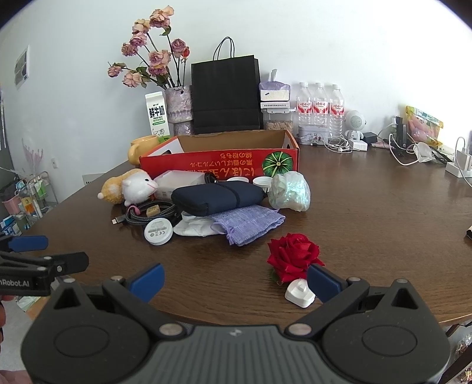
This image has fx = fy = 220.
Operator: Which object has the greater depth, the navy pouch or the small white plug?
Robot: The navy pouch
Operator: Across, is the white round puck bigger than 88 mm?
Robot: No
